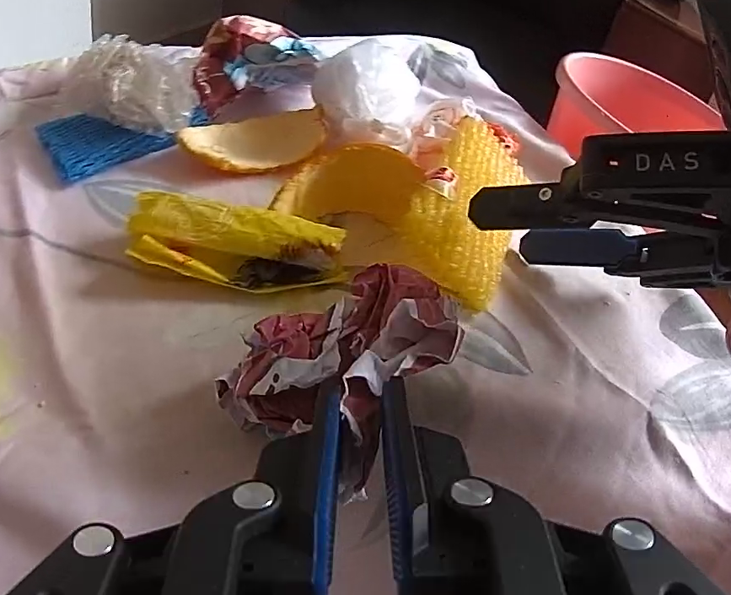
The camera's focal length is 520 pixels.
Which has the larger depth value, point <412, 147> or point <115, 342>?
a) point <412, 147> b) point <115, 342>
a

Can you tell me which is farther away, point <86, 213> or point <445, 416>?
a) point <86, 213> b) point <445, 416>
a

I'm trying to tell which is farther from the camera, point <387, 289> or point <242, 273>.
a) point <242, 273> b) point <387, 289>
a

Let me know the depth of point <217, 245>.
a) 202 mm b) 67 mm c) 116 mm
a

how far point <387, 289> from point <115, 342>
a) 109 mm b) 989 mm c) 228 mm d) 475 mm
a

